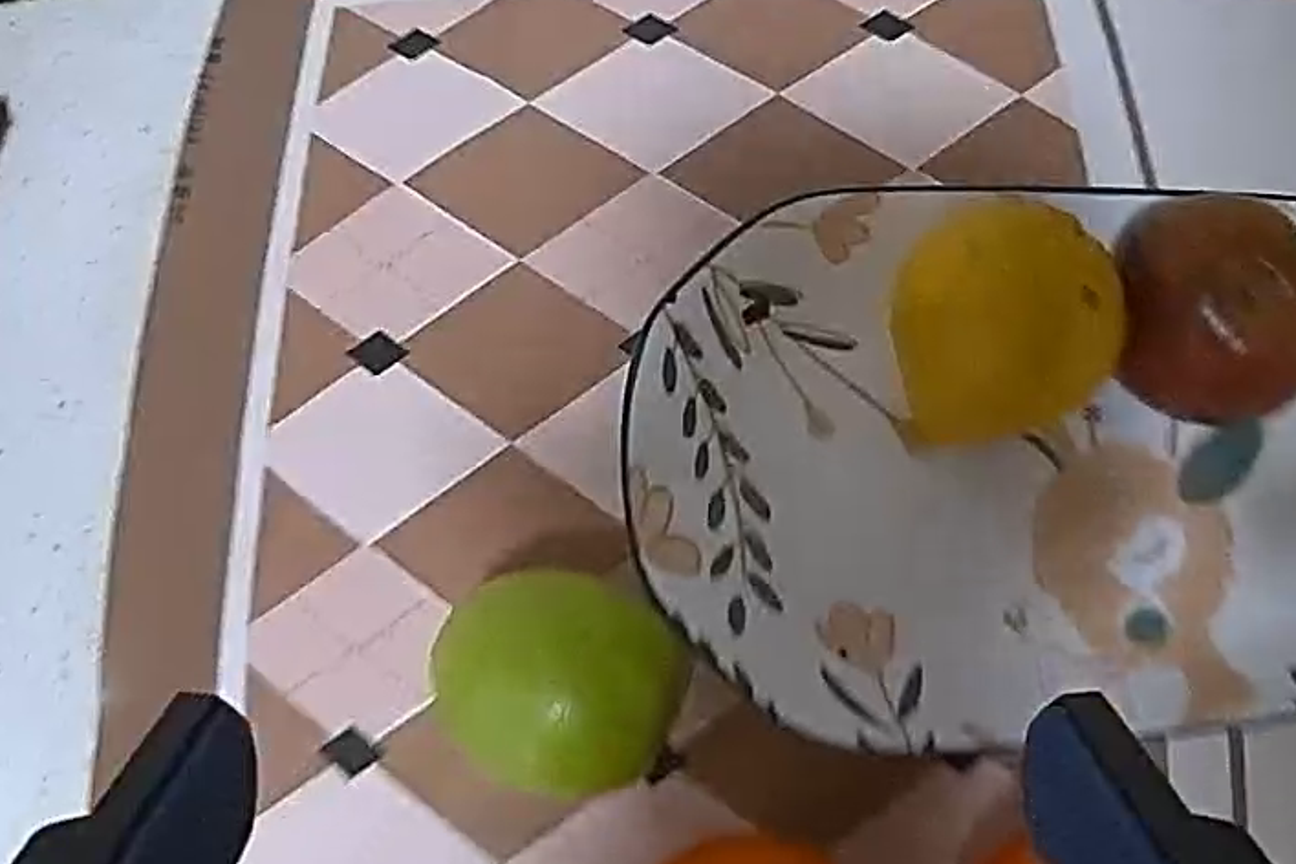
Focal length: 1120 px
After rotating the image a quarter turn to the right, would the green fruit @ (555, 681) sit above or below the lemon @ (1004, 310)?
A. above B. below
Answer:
A
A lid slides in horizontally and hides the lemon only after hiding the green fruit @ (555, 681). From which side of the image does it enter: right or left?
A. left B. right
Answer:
A
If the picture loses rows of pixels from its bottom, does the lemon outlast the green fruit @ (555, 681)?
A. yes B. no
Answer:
A
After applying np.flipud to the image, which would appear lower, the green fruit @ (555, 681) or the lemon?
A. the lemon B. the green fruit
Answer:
A
